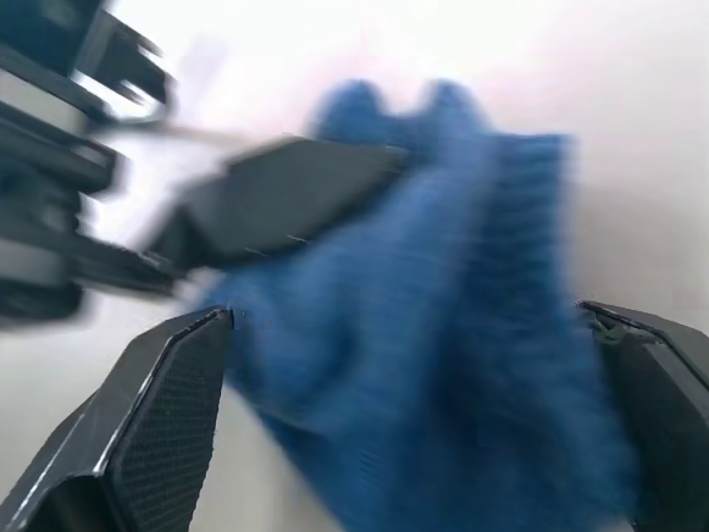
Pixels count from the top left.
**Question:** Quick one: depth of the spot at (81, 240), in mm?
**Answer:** Somewhere near 117 mm.

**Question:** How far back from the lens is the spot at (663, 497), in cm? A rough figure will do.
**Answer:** It's 7 cm away.

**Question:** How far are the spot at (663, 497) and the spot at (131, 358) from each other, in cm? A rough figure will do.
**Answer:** approx 8 cm

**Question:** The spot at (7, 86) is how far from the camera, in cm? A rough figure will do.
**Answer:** 11 cm, roughly.

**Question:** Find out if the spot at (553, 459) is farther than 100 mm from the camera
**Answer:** No

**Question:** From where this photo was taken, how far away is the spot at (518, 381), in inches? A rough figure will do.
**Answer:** It's 3 in away.

